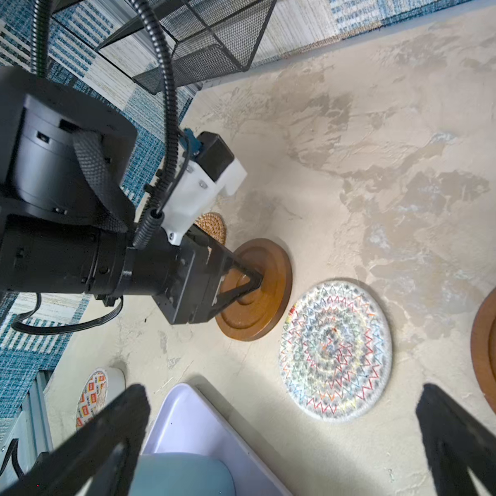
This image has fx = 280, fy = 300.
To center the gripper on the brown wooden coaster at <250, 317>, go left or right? left
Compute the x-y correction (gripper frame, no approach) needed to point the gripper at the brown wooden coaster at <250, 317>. 37 mm to the left and 112 mm down
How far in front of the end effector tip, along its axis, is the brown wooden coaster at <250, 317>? 175 mm
